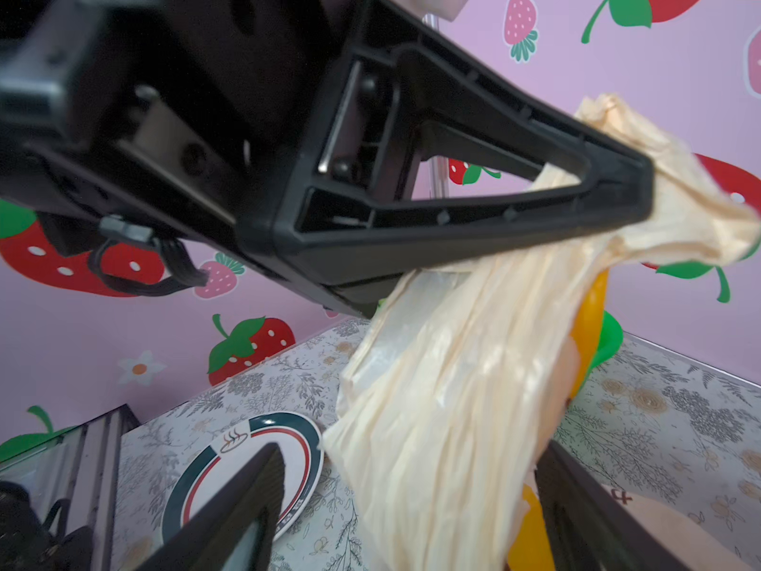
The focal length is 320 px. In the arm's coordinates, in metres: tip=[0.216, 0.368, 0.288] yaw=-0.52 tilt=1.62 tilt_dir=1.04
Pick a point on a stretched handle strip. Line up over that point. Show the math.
Stretched handle strip: at (453, 370)
Spot straight below the gripper: (407, 460)
Error right in the picture ≈ 0.015 m
Error up in the picture ≈ -0.008 m, after correcting for the viewing angle (in raw pixels, the point is above the landing spot)
Picture right, in the arm's axes = (cos(yaw), sin(yaw)) = (cos(-0.52), sin(-0.52)) = (0.868, -0.497)
Picture up, in the arm's axes = (-sin(yaw), cos(yaw)) = (0.497, 0.868)
Move = error right * picture right + error up * picture up = 0.015 * (0.868, -0.497) + (-0.008) * (0.497, 0.868) = (0.009, -0.014) m
New position = tip + move = (0.216, 0.368) + (0.009, -0.014) = (0.225, 0.354) m
Distance to move = sqrt(0.009^2 + (-0.014)^2) = 0.017 m
Lined up already (within 0.02 m)? 0.017 < 0.02, so yes
